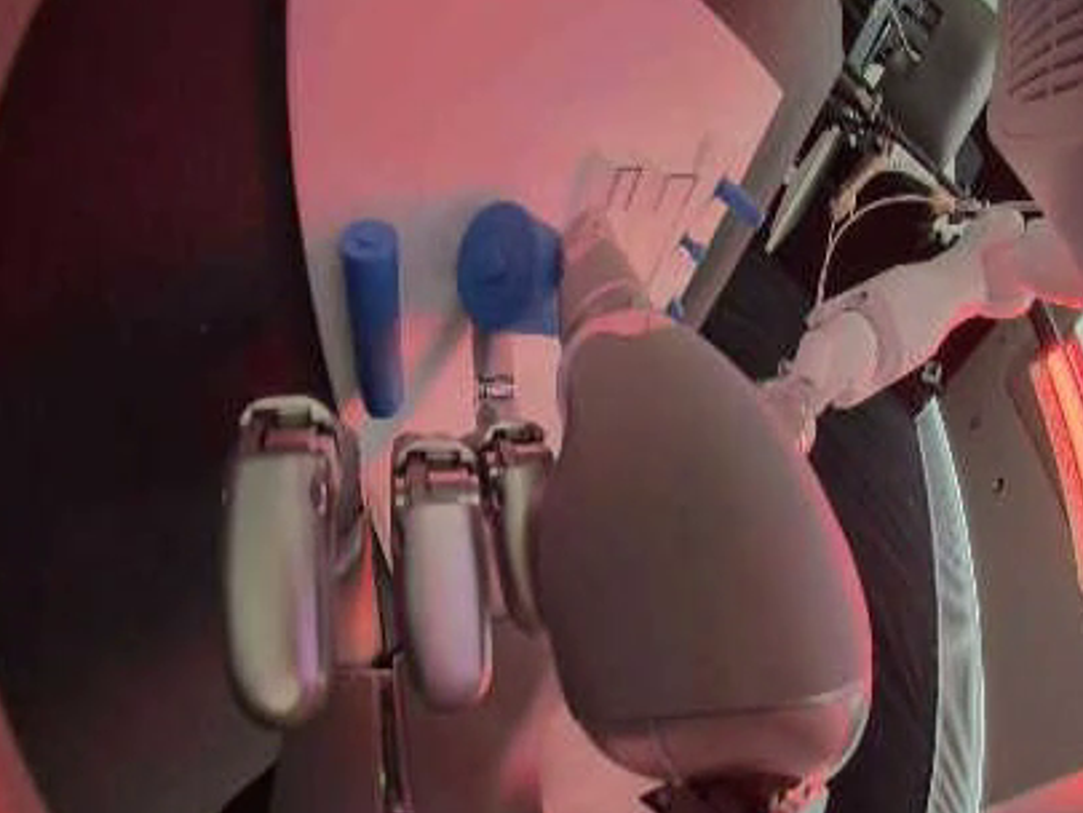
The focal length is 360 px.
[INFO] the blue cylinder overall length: 4.7 centimeters
